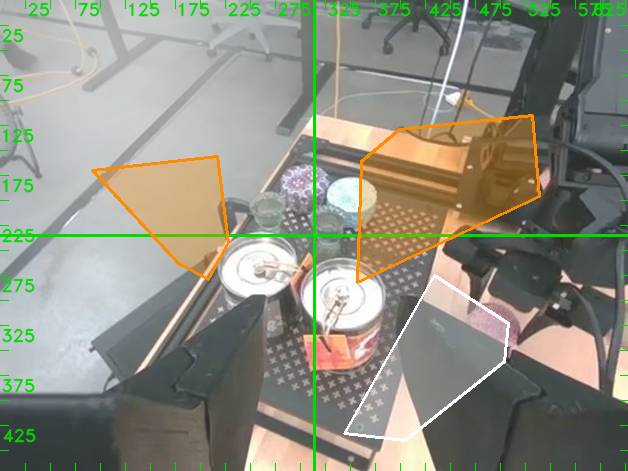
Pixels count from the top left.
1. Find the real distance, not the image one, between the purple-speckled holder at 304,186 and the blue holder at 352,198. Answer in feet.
Around 0.2 feet
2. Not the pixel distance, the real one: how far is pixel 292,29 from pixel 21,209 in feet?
Around 7.2 feet
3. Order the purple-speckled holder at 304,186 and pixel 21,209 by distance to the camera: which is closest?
The purple-speckled holder at 304,186
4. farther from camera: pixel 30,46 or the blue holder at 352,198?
Pixel 30,46
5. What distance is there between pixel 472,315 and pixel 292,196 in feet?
Around 0.9 feet
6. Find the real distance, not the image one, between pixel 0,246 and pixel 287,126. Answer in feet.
Around 4.9 feet
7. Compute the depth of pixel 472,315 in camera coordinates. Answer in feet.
Around 1.8 feet
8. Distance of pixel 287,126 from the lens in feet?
Around 7.6 feet
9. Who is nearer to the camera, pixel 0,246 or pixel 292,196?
Pixel 292,196
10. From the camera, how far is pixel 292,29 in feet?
Around 10.1 feet
